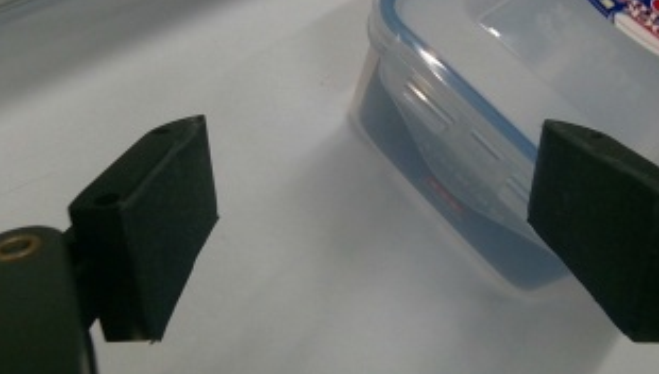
From where the camera stands, is the surface at (373, 315) or the surface at (32, 279) closer?
It's the surface at (32, 279).
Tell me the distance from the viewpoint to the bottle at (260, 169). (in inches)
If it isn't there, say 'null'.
null
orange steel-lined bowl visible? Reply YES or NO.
NO
Figure out whether the sticker or the surface at (273, 15) is nearer the camera. If it isn't there, say 'null'.
It looks like the sticker is nearer.
